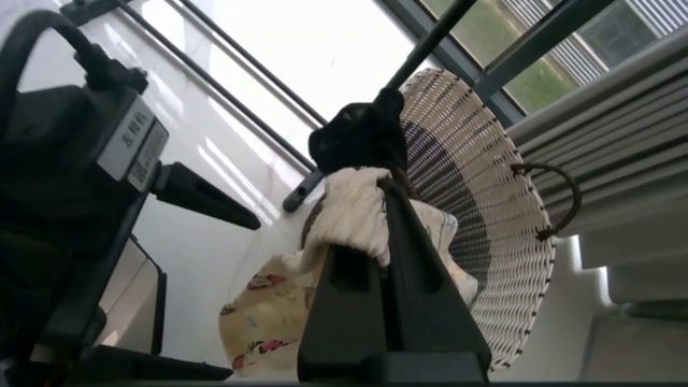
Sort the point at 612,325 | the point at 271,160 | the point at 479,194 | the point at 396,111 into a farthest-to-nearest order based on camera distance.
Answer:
1. the point at 612,325
2. the point at 271,160
3. the point at 479,194
4. the point at 396,111

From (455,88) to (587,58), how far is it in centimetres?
69.4

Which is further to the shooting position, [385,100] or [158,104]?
[158,104]

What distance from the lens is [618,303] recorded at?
1231 millimetres

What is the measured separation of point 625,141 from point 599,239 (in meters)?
0.408

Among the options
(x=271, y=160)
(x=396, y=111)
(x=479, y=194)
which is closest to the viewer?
(x=396, y=111)

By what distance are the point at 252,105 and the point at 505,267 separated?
0.761m

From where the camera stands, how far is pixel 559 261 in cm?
125.5

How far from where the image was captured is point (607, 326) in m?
1.205

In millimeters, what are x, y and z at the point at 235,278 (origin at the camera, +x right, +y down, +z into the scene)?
(-260, 201, 829)

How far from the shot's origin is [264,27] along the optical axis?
1.075 meters

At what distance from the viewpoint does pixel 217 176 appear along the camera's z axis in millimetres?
881

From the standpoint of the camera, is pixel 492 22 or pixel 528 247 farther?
pixel 492 22

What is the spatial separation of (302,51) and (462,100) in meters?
0.604

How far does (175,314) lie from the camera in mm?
757

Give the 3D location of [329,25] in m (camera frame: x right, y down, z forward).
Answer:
(-0.051, -0.579, 1.176)

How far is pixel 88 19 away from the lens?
870mm

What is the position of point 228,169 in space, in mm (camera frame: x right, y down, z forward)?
(-301, -67, 900)

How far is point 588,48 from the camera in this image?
41.87 inches

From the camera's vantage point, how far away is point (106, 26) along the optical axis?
888 millimetres

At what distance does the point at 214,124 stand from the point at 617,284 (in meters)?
1.443

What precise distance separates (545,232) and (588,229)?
660 millimetres

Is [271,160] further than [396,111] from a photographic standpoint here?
Yes
